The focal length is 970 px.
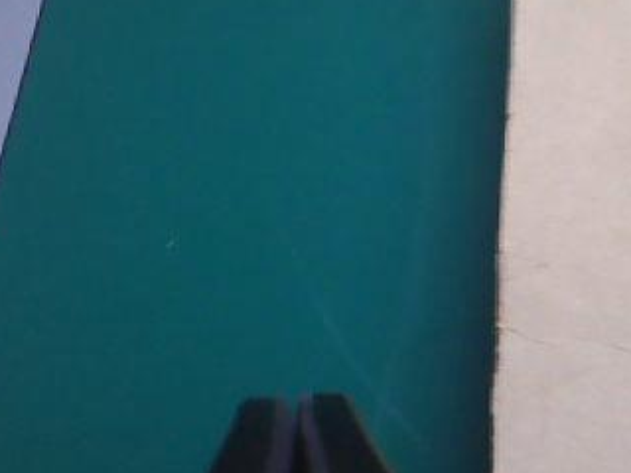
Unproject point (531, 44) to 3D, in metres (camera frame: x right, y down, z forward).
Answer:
(0.078, -0.070, 0.356)

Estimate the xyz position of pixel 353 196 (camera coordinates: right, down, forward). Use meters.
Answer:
(0.014, -0.015, 0.357)

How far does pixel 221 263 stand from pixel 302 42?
0.10 m

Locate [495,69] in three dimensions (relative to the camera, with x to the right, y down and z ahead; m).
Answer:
(0.066, -0.061, 0.358)

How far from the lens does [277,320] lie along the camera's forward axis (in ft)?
1.14

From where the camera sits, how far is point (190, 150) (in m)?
0.38

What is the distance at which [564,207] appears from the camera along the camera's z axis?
1.082 ft

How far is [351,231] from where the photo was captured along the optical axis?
0.35 metres

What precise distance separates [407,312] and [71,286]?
0.423 feet

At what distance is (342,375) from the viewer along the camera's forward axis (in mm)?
334

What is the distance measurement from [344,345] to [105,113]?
5.71 inches

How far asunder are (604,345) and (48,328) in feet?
0.65

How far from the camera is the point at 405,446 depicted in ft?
1.05

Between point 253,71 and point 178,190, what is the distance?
0.188 feet

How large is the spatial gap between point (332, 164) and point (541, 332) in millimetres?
100

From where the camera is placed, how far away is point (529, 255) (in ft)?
1.08

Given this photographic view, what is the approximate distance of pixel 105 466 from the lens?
0.34m

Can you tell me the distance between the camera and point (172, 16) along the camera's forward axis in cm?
41.1
